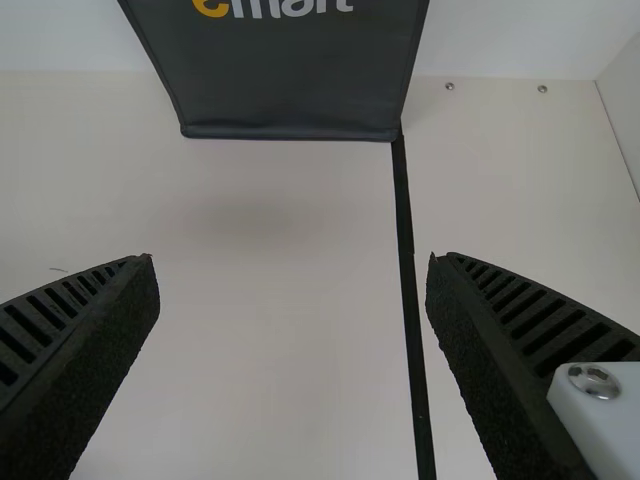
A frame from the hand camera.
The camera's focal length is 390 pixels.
Operator: Estimate how far from the lens the spot at pixel (110, 49) is.
Robot: 56.1 cm
Operator: Estimate depth: the spot at pixel (614, 99).
Robot: 55.2 cm
Operator: How far is the spot at pixel (64, 26) from the spot at pixel (294, 42)?
Robot: 35.3 cm
Operator: I'd like the distance from the camera to the spot at pixel (525, 155).
Robot: 53.3 cm
Operator: Work out which of the spot at pixel (533, 80) and the spot at pixel (211, 425) is closer to the camera.
Robot: The spot at pixel (211, 425)
Operator: Find the real distance, not the image one, between the spot at pixel (533, 80) and the spot at pixel (614, 99).
Robot: 11.1 cm
Operator: The spot at pixel (64, 26) — depth?
Robot: 52.9 cm
Operator: Could you estimate how far the spot at pixel (294, 42) is from the camera?
Robot: 41.0 cm
